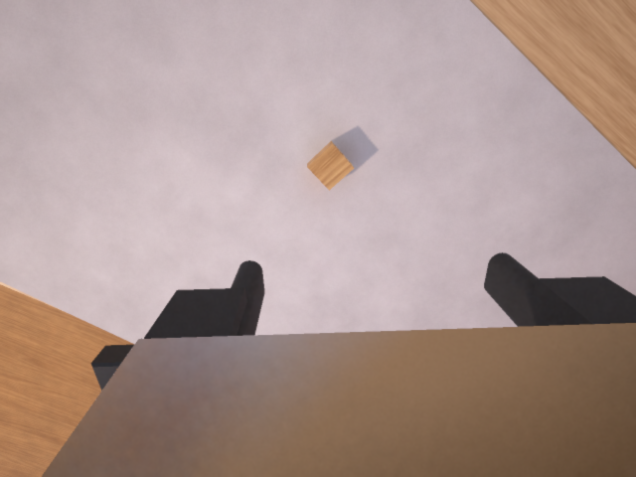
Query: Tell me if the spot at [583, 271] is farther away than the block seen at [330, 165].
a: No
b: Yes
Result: b
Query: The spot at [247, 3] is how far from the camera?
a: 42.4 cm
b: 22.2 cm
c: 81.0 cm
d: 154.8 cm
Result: b
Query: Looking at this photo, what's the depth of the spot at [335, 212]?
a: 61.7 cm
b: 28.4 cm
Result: b
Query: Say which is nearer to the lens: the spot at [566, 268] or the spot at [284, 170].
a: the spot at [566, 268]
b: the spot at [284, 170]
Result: b
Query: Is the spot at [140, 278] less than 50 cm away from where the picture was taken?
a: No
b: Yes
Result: b
